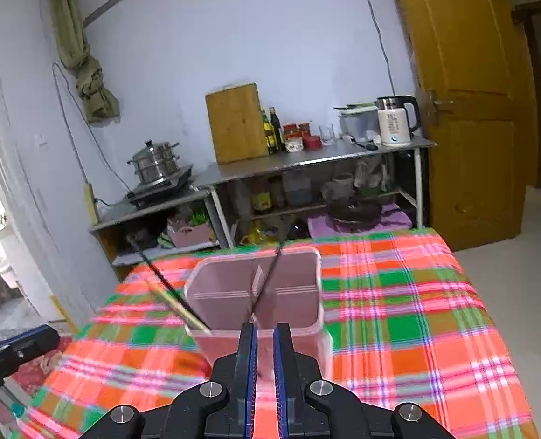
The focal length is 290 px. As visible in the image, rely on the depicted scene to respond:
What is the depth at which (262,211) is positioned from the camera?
1720 millimetres

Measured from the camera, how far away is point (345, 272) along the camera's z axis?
0.49 m

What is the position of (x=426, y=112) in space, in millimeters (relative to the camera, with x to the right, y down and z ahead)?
(798, -582, 1256)

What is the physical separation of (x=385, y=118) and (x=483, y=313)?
1112mm

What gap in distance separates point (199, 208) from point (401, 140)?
3.447 ft

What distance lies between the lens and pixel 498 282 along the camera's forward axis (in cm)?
120.7

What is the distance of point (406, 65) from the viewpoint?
1.47 metres

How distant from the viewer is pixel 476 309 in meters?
0.32

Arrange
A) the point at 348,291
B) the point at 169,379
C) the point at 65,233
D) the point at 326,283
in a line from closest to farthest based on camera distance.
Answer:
the point at 169,379 < the point at 348,291 < the point at 326,283 < the point at 65,233

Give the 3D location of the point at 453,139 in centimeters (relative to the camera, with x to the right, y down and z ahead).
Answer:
(97.9, -46.9, 128.1)

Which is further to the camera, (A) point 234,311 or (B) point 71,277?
(B) point 71,277

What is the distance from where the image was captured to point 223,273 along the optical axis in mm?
352

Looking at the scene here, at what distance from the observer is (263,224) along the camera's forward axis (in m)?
1.80

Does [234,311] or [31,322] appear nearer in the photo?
[234,311]

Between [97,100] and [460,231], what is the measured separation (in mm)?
2396

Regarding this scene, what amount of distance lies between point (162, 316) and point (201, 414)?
47.3 cm

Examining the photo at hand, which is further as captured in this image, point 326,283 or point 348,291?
point 326,283

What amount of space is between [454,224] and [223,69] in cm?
165.1

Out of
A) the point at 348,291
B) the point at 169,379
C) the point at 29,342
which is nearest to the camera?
the point at 29,342

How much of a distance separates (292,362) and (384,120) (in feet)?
4.46

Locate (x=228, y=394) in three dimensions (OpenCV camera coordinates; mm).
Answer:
(-12, 49, 70)

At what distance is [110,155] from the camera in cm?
171.0

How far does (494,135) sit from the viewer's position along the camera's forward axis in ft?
4.11
